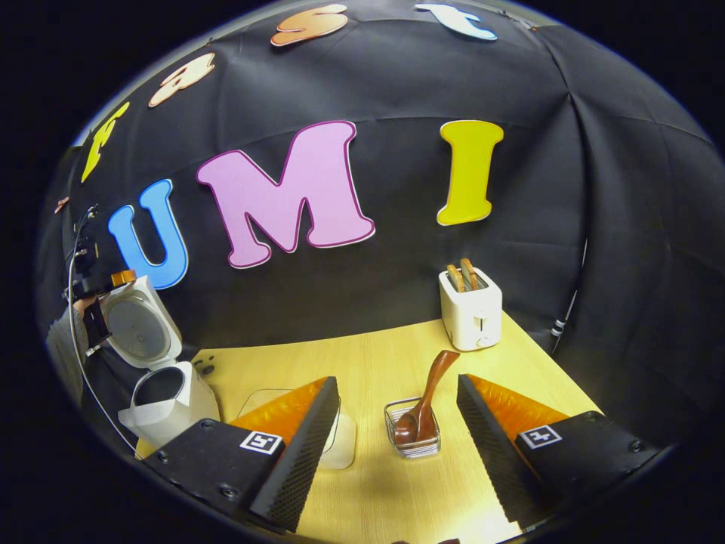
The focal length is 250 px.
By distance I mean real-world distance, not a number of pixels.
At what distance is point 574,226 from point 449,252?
417mm

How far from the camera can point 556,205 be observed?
507 mm

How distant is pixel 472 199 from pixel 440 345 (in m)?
0.430

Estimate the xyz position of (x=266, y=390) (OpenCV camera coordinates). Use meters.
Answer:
(-0.255, 0.340, 0.524)

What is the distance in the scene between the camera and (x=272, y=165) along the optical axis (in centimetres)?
43.5

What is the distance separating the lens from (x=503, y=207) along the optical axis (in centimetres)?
55.3

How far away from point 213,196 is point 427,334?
67.7 centimetres

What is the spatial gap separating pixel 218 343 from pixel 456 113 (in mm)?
1032

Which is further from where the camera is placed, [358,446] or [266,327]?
[266,327]

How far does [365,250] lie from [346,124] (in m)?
0.328

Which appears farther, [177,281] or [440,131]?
[177,281]

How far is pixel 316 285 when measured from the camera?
1.981 ft

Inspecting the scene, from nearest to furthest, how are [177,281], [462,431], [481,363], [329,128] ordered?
[462,431] → [329,128] → [481,363] → [177,281]

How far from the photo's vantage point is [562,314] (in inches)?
22.86

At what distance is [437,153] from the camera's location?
1.511 ft

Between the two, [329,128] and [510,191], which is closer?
[329,128]

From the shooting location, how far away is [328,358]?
626 mm

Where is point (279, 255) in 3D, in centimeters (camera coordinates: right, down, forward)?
(-19.3, -4.3, 54.1)

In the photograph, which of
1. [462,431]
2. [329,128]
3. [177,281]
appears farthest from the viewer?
[177,281]

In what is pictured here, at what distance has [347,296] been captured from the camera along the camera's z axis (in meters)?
0.633

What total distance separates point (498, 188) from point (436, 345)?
0.499 m

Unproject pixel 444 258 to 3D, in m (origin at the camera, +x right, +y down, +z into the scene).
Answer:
(0.217, -0.043, 0.617)

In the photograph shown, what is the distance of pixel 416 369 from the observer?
1.696ft
